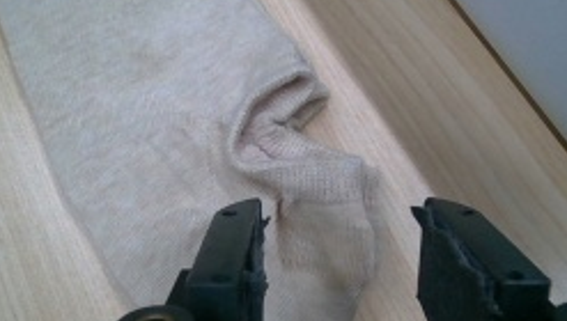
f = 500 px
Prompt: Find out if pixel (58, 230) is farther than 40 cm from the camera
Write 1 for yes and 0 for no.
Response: 0

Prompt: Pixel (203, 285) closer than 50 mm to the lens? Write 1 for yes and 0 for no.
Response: 0

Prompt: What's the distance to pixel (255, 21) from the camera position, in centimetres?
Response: 17.9

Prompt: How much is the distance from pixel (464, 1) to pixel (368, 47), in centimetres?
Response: 3.5

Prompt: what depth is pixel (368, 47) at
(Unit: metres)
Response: 0.174

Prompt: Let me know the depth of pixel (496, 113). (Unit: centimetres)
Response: 16.3

